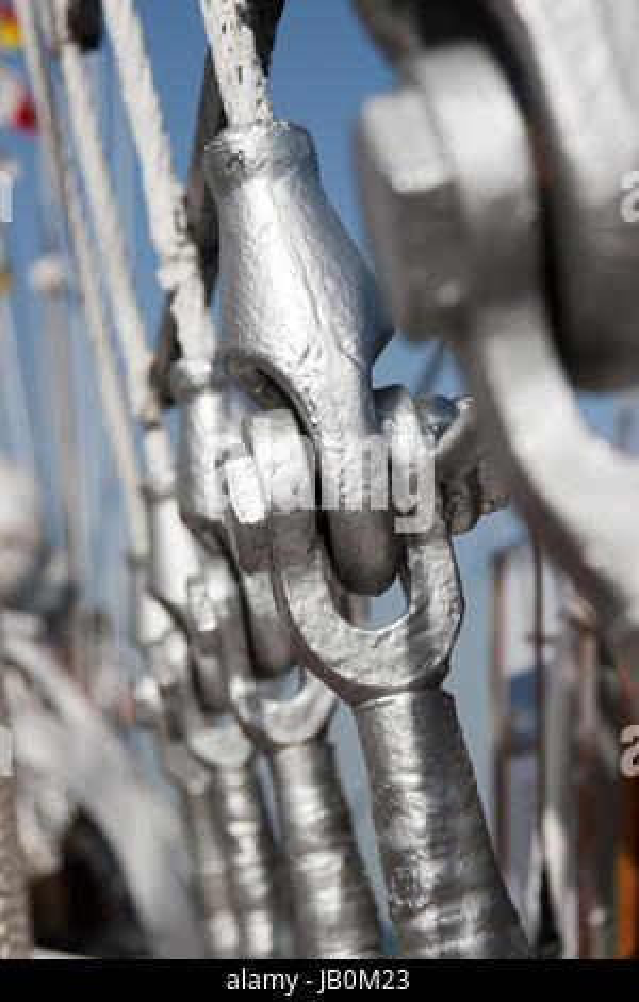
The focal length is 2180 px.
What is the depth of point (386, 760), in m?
0.736
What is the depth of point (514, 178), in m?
0.525
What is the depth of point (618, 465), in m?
0.531
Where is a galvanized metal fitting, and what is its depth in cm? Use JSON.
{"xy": [303, 318], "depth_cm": 76.4}
